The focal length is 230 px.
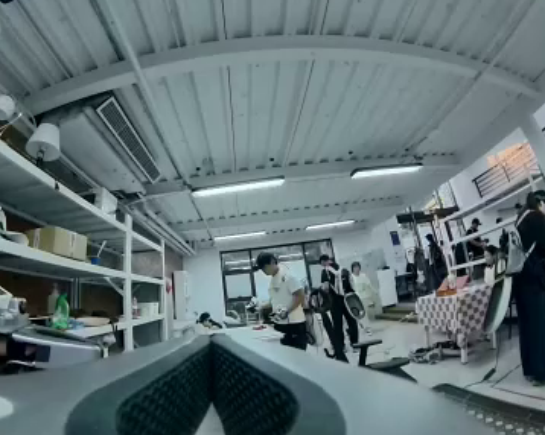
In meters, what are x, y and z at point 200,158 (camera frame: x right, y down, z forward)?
(-0.881, -0.744, 2.712)

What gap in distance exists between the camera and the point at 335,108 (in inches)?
93.71

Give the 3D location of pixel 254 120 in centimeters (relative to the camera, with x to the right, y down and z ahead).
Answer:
(-15.5, -101.7, 232.4)

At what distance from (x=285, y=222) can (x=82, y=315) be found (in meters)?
4.27

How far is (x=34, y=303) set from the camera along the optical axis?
1.03 metres

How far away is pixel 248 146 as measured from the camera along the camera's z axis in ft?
8.92

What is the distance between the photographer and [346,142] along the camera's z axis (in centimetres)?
300.7

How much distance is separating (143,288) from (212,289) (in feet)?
8.04

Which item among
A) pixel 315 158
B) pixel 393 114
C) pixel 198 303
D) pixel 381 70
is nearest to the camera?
pixel 381 70

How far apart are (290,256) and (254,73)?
168.57 inches

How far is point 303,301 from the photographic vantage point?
220.8cm

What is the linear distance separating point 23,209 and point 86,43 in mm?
1295

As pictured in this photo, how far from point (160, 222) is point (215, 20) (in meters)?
3.02

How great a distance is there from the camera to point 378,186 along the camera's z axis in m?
4.58

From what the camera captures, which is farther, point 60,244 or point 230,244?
point 230,244

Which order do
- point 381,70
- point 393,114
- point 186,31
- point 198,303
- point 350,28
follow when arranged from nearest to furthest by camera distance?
1. point 186,31
2. point 350,28
3. point 381,70
4. point 393,114
5. point 198,303

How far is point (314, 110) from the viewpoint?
92.23 inches

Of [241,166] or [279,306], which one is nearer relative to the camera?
[279,306]

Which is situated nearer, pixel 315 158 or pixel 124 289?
pixel 124 289

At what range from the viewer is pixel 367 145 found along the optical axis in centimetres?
316.2

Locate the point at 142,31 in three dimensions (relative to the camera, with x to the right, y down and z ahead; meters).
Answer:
(-0.811, -1.315, 1.150)

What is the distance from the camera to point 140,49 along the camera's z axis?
1266 mm

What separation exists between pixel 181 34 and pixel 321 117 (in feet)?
5.48
